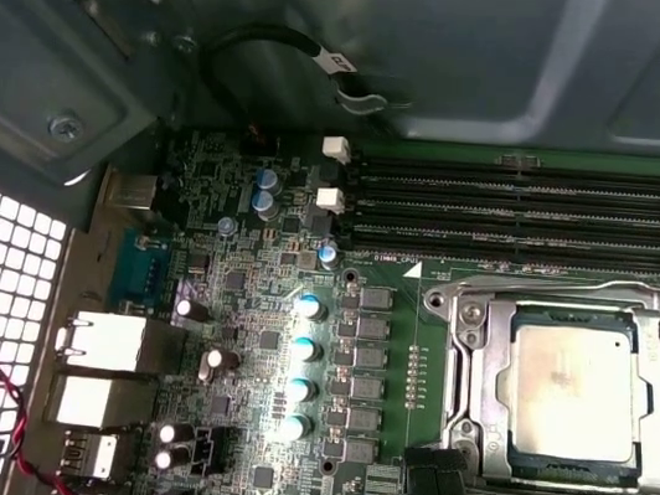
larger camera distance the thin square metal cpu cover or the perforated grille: thin square metal cpu cover
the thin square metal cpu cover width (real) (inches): 1.5
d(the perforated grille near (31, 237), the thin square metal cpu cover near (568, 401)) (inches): 6.7
